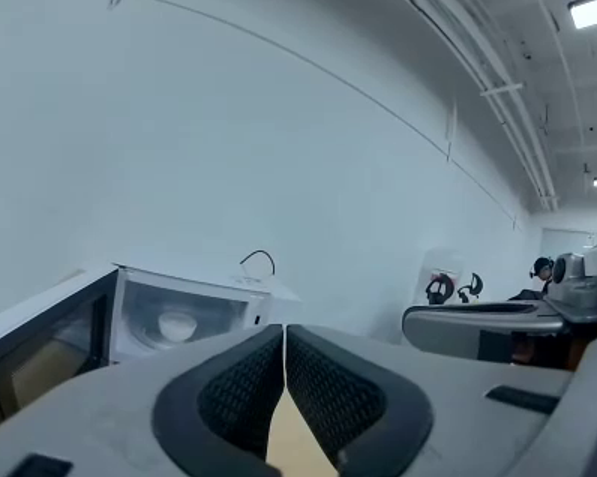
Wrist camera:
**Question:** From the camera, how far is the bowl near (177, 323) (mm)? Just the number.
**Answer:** 502

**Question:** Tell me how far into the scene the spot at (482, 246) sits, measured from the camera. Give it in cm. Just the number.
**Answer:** 225.5

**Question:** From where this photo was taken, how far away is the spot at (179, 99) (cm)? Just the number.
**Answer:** 78.5

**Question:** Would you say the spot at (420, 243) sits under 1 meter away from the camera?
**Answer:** no

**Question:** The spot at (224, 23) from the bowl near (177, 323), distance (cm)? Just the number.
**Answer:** 131.6

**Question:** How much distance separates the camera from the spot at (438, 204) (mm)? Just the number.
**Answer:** 1699

